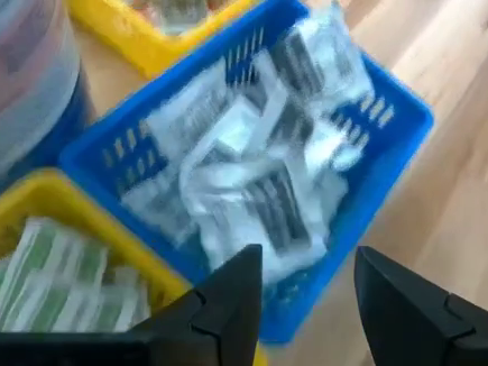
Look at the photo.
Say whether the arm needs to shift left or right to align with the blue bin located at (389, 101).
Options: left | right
right
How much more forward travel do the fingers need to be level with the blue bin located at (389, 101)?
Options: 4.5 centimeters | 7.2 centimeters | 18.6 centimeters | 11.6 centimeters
11.6 centimeters
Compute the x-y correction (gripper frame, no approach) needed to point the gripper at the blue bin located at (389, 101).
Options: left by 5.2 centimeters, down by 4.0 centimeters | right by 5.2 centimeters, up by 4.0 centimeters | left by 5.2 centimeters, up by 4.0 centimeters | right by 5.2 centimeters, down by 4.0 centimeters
right by 5.2 centimeters, up by 4.0 centimeters
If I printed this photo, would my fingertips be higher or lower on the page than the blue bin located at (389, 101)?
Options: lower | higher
lower
